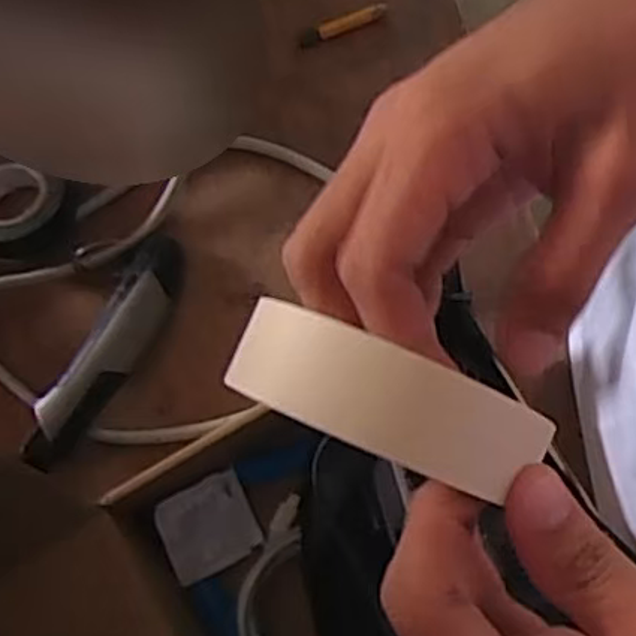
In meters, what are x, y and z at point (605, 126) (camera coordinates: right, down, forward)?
(0.074, -0.049, 0.221)

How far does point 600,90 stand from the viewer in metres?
0.221

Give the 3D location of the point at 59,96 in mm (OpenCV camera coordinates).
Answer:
(-170, -146, 610)

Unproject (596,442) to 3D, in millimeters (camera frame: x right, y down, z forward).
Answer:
(137, 61, 412)

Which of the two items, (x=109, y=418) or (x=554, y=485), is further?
(x=109, y=418)

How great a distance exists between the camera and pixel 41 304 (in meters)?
0.531

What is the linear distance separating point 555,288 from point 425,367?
0.054m

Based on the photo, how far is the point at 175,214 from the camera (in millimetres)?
537

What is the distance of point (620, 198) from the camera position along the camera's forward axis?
0.225 meters

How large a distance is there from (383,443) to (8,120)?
501mm

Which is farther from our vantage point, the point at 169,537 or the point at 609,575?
the point at 169,537

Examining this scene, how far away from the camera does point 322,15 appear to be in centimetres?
56.4

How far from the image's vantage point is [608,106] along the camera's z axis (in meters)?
0.221

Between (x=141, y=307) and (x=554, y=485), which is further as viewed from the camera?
(x=141, y=307)

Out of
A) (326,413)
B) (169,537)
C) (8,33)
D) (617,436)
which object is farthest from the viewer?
(8,33)

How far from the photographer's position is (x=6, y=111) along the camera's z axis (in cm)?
61.2

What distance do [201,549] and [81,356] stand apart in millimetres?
126

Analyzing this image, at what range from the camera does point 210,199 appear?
1.763 ft

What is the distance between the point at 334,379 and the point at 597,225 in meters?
0.083

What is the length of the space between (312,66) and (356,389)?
15.28 inches

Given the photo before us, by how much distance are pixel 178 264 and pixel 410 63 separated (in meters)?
0.189

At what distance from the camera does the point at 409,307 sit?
9.21 inches

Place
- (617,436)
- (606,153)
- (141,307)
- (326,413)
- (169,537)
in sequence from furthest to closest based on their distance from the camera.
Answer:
(141,307) → (169,537) → (617,436) → (606,153) → (326,413)
